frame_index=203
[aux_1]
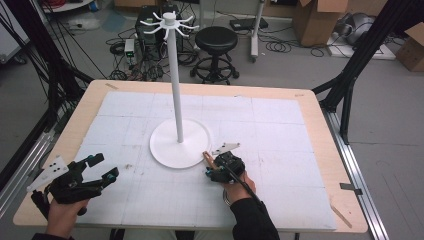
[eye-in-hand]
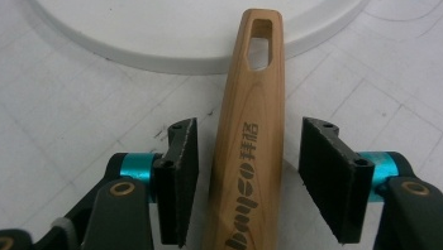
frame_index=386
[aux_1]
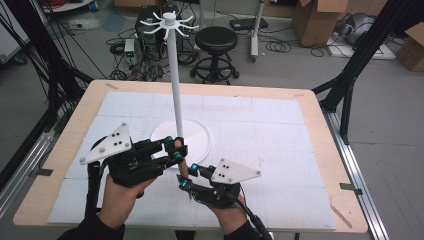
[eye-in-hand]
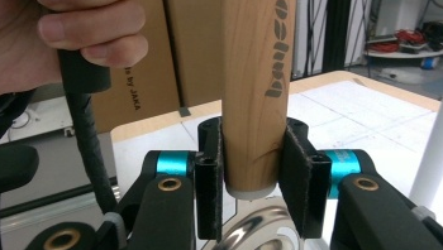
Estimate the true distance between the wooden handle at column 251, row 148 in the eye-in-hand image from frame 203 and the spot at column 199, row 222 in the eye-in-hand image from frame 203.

The distance is about 37 millimetres.

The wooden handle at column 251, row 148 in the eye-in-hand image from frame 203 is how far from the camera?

I'd say 88 millimetres.

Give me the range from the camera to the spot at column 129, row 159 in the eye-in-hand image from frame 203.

Roughly 77 millimetres.

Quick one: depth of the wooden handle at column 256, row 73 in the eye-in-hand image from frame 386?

It's roughly 87 millimetres from the lens.

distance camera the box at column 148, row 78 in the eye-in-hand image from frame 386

1827 millimetres from the camera.

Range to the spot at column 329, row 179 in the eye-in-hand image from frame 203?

76 millimetres, roughly.

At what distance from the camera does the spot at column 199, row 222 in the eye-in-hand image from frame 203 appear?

About 102 millimetres from the camera.

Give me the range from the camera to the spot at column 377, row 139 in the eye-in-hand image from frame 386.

Estimated at 398 millimetres.

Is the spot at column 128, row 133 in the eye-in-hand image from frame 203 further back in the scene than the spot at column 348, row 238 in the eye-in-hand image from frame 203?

Yes

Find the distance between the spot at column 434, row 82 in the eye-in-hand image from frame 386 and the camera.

2253 millimetres from the camera.

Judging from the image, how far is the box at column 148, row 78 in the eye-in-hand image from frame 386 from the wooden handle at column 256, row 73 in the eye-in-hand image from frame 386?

Roughly 1831 millimetres.

